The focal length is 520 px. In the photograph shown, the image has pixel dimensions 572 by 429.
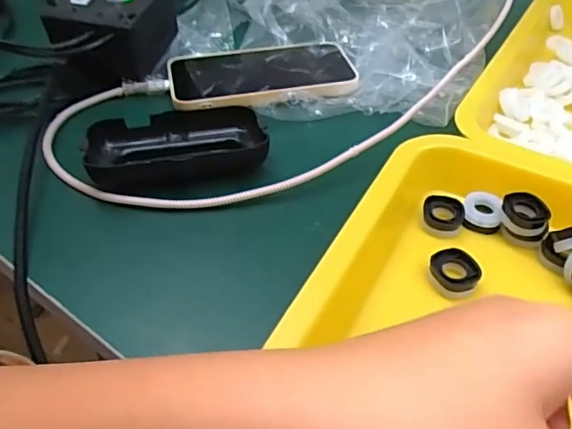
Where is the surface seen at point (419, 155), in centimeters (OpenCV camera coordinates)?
(8.0, -3.6, 30.6)

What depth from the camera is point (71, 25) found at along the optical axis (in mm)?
370

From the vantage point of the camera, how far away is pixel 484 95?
1.247 ft

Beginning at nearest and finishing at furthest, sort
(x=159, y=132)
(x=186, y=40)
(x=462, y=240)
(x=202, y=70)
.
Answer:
(x=462, y=240)
(x=159, y=132)
(x=186, y=40)
(x=202, y=70)

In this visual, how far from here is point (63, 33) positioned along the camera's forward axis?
381mm

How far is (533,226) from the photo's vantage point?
290mm

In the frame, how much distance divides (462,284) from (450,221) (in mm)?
47

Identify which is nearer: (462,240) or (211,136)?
(462,240)

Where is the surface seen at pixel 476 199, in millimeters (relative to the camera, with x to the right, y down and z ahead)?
(116, -9, 307)

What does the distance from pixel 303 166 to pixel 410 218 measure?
0.113 m

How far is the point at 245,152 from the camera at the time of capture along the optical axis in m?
0.334

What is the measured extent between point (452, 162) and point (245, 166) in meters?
0.132

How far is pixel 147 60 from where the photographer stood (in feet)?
1.321

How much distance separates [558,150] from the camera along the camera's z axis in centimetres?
35.1

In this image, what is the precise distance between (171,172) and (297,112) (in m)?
0.112

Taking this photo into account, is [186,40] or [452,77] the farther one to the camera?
[186,40]

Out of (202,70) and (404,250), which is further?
(202,70)

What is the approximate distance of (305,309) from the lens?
0.230m

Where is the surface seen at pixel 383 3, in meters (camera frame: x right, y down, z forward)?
(0.097, -0.209, 0.504)

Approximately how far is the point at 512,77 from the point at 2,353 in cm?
40.5

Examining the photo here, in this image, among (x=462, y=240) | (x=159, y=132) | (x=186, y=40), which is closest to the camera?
(x=462, y=240)

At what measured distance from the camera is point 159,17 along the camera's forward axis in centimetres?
40.5

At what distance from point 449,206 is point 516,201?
0.038 metres
